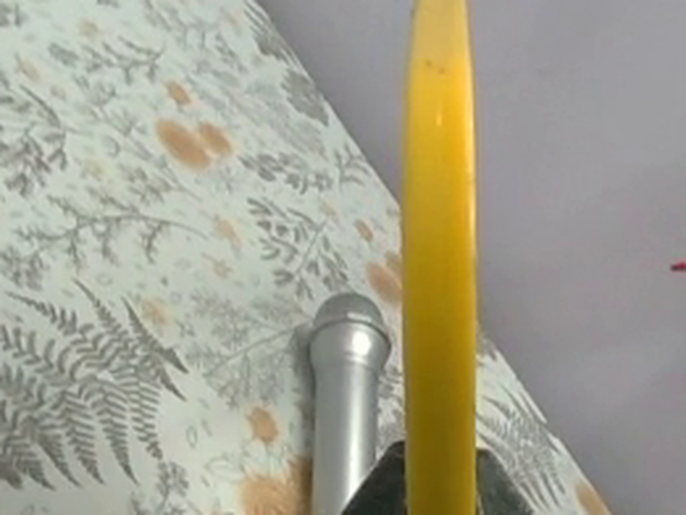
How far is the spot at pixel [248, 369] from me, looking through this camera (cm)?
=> 56.7 centimeters.
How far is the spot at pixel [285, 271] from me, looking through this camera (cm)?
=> 66.3 centimeters.
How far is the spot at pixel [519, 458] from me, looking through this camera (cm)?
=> 74.3 centimeters.
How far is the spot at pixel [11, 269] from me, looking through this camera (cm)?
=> 48.5 centimeters.
